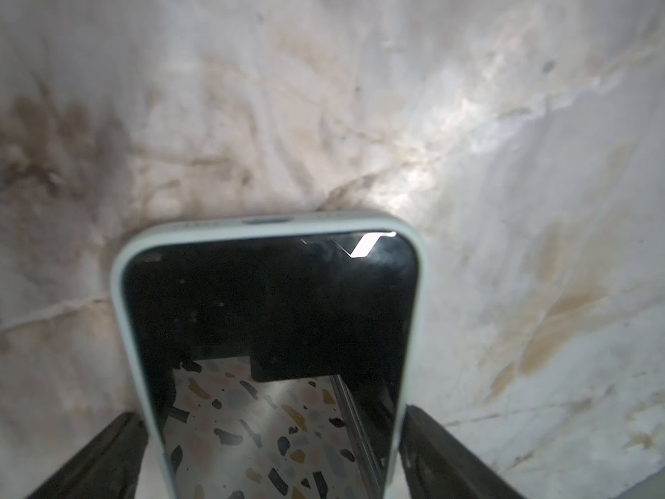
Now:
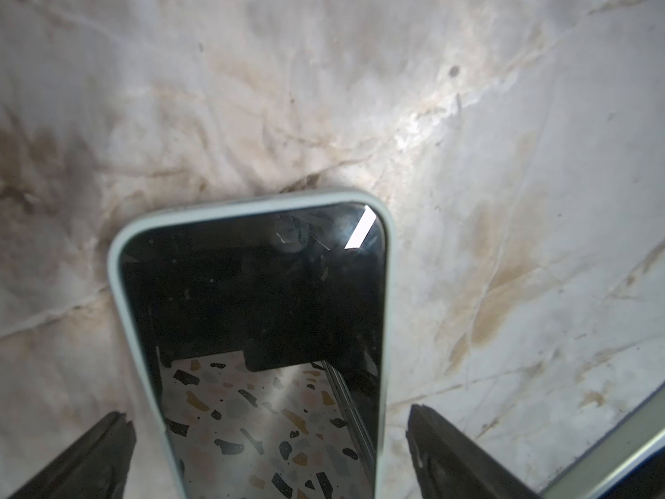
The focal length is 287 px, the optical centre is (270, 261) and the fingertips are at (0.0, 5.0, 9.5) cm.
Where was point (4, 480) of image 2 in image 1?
[10, 470]
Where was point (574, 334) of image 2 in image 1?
[633, 371]
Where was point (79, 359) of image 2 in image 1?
[96, 355]
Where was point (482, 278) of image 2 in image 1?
[541, 304]
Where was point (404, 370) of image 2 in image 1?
[440, 394]
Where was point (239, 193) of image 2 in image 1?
[286, 190]
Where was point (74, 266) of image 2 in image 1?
[98, 256]
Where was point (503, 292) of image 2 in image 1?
[562, 321]
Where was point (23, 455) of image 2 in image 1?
[31, 446]
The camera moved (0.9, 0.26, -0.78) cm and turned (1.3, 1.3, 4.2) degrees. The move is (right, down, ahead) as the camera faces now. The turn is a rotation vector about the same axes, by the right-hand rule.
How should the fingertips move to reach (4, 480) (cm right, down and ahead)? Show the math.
In image 1: (10, 470)
Lens distortion: small, but non-square pixels can throw off triangulation
Depth: about 10.2 cm
Right of the camera: about -9.5 cm
Down from the camera: about 7.3 cm
Offset = (right, down, depth) - fingertips = (-9.5, 7.3, 10.2) - (0.0, 5.0, 9.5) = (-9.5, 2.3, 0.7) cm
If I closed now, would that point be between the fingertips? no
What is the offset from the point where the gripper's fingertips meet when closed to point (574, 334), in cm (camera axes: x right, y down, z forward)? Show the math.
In image 1: (633, 371)
Lens distortion: small
With the camera's turn undone = (633, 371) rotated by (-1.3, -1.3, -4.2) degrees = (626, 349)
Parallax in x = 626 - 574 = 52 px
Pixels from centre = 626 - 270 = 356 px
Depth = (focal length * move right - pixels from centre * move ahead) / parallax = (287 * 0.9 - 356 * (-0.78)) / 52 = (258.3 - (-277.68)) / 52 = 535.98 / 52 = 10.3 cm
Right of the camera = (x - centre x) * depth / focal length = (574 - 270) * 10.3 / 287 = 10.9 cm
Down from the camera = (y - centre y) * depth / focal length = (334 - 261) * 10.3 / 287 = 2.6 cm
Offset = (right, down, depth) - fingertips = (10.9, 2.6, 10.3) - (0.0, 5.0, 9.5) = (10.9, -2.4, 0.8) cm
If I closed now, would that point be between the fingertips? no
